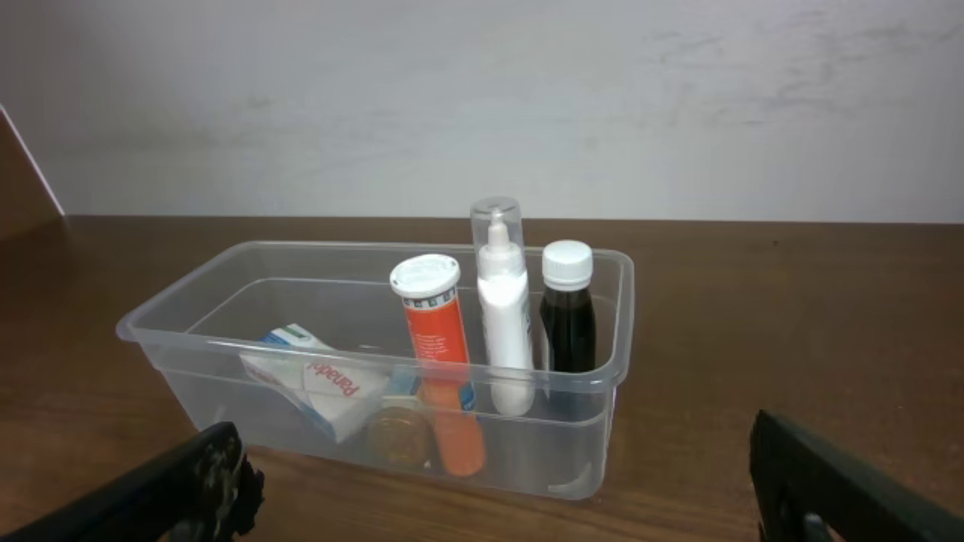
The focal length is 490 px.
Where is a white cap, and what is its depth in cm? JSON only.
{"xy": [567, 255], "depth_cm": 29.0}
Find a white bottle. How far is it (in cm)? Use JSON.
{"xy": [503, 277], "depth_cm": 30.0}
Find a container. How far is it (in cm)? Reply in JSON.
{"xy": [273, 285], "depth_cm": 42.0}
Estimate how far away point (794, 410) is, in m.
0.315
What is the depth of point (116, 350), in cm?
48.0
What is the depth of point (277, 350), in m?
0.269
